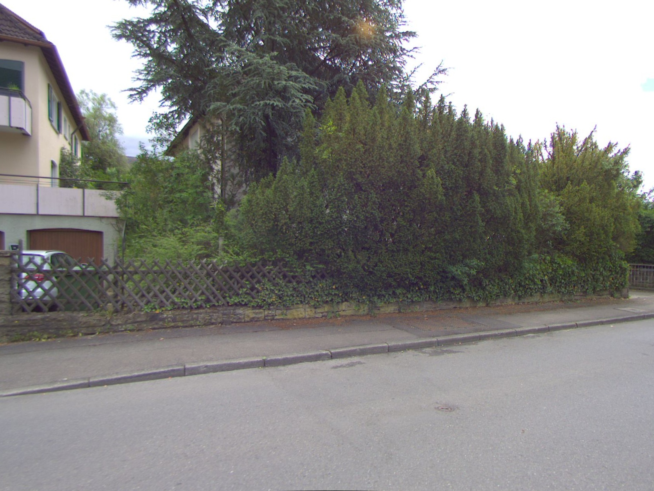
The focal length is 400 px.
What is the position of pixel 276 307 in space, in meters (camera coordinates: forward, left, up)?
(7.49, 0.93, -1.10)

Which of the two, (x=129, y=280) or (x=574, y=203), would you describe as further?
(x=574, y=203)

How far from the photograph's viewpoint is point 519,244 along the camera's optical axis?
970 cm

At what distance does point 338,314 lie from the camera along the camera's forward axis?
7.85m

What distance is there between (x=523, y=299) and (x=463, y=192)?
377cm

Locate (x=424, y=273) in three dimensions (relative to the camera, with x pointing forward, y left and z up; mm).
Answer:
(8732, -2121, -587)

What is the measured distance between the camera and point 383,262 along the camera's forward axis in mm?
8198

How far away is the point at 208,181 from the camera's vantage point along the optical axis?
1047cm

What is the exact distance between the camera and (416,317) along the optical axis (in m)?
8.02

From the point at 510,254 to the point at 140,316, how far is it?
8303 millimetres

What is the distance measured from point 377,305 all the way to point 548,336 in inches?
128

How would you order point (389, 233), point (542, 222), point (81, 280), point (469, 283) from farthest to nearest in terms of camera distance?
1. point (542, 222)
2. point (469, 283)
3. point (389, 233)
4. point (81, 280)

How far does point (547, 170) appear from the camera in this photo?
12.4 m

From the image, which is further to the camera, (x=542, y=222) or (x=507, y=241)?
(x=542, y=222)

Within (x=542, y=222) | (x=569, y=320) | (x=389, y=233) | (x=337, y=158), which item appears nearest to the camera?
(x=337, y=158)

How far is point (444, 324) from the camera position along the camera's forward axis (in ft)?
24.5

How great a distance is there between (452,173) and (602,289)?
8592 mm

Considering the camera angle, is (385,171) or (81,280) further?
(385,171)

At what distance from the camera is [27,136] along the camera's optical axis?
1445 centimetres

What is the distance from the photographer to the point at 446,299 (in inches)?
372

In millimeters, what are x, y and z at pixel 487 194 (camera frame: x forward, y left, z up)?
(8735, -3506, 1059)

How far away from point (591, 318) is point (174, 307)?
879 centimetres

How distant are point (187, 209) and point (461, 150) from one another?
19.9 feet
